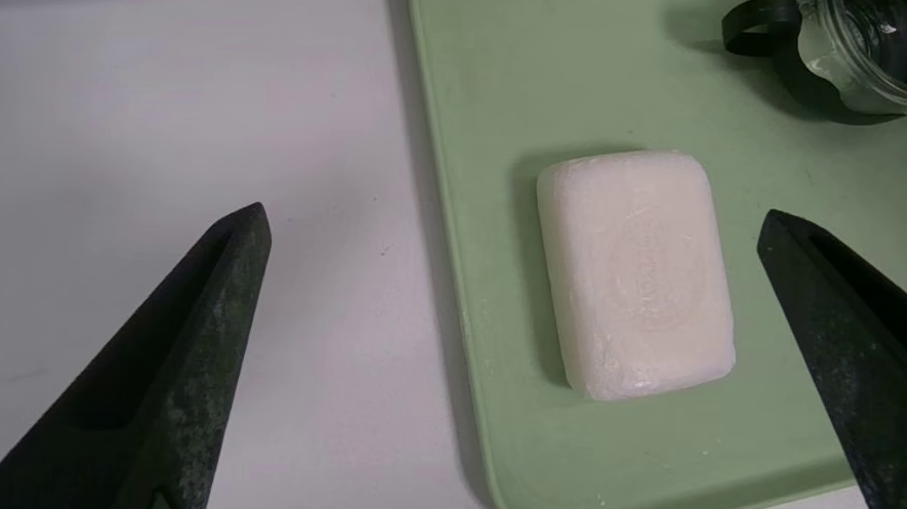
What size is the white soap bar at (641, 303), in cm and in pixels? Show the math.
True size ≈ 8.5 cm
Edges: (616, 152), (656, 393)
Apparent size = √((656 − 616)² + (393 − 152)²) = 244 px
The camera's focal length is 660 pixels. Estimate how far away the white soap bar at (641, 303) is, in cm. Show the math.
Distance from the camera = focal length × true size / apparent size = 660 × 8.5 / 244 = 23.0 cm
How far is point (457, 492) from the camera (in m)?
0.241
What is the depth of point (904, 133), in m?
0.288
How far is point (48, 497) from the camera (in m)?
0.066
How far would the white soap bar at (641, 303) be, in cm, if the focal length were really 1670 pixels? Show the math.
Distance from the camera = focal length × true size / apparent size = 1670 × 8.5 / 244 = 58.2 cm
